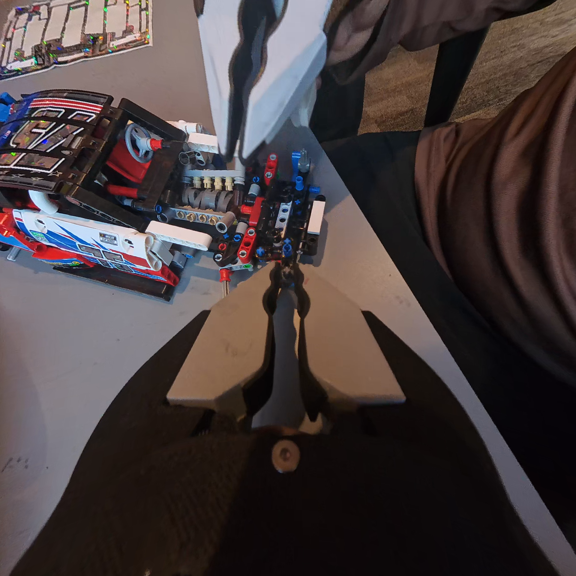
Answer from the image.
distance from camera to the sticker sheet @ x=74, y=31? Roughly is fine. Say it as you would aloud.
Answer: Thirty centimetres
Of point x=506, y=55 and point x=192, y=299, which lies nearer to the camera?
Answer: Point x=192, y=299
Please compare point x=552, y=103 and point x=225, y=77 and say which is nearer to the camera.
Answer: Point x=225, y=77
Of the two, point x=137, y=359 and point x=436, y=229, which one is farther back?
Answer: Point x=436, y=229
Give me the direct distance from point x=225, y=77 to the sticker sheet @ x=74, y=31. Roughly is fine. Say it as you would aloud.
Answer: Thirty-seven centimetres
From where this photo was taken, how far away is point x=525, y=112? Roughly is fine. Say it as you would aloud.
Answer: Nineteen centimetres
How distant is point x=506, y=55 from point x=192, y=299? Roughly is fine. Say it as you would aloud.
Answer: One hundred eighty-seven centimetres
